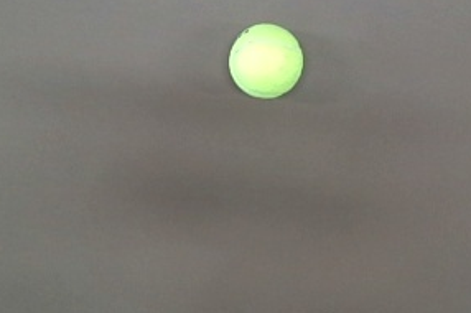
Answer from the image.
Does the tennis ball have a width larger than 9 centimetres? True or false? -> false
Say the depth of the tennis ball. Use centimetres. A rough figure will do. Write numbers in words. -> fifty-five centimetres
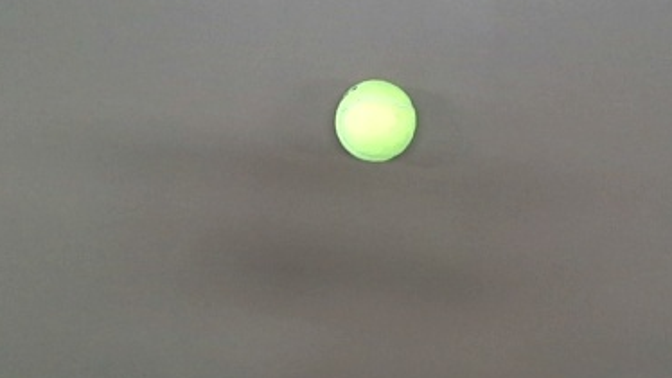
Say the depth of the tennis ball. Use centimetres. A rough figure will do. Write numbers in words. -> fifty-five centimetres
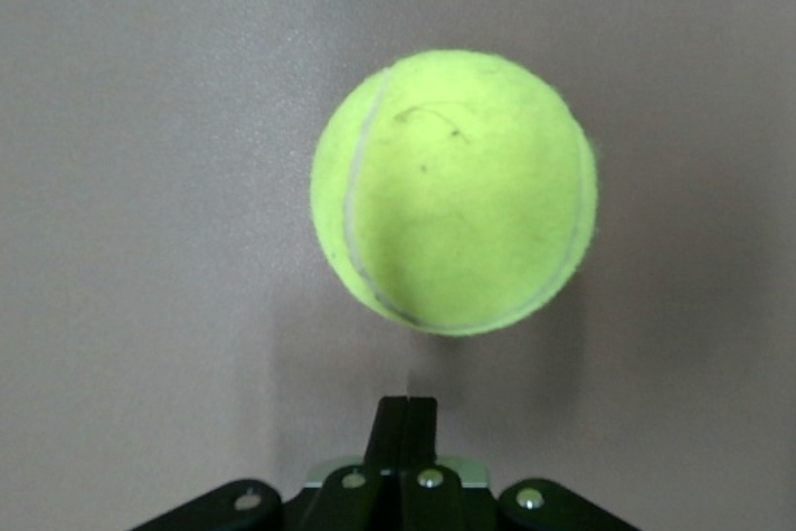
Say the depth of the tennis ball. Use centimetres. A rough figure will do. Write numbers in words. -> twelve centimetres
